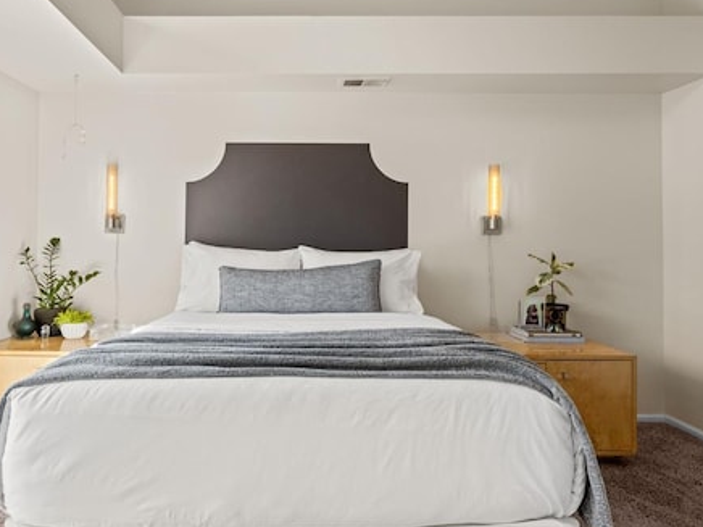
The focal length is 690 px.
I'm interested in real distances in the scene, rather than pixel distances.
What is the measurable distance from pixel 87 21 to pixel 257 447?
2.28 metres

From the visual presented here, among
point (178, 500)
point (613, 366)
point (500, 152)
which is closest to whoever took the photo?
point (178, 500)

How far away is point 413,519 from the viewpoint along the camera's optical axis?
1.96 m

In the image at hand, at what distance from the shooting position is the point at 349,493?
1.94 metres

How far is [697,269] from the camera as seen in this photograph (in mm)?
4139

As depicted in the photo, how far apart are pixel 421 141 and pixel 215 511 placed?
9.74ft

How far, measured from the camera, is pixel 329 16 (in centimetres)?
387

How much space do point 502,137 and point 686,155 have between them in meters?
1.05

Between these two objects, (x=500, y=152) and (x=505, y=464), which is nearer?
(x=505, y=464)

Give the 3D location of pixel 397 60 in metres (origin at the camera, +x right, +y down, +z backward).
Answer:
(0.25, -1.13, -3.84)

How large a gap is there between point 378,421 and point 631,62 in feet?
9.52

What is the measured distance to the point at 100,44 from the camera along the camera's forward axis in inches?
131

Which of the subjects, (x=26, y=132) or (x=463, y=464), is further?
(x=26, y=132)

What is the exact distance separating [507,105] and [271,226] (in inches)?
65.3

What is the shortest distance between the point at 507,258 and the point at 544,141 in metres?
0.77

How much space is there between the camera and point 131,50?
12.2ft

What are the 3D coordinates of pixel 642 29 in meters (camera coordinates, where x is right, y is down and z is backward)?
(1.62, -1.30, -3.93)

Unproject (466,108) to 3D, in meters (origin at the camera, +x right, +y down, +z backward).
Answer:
(0.72, -0.97, -4.37)

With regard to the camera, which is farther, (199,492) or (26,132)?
(26,132)

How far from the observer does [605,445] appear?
3.58 meters

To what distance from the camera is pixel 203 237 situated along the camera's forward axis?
14.0 feet

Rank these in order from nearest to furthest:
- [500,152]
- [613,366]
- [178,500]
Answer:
[178,500]
[613,366]
[500,152]

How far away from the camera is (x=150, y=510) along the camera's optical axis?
1892 millimetres
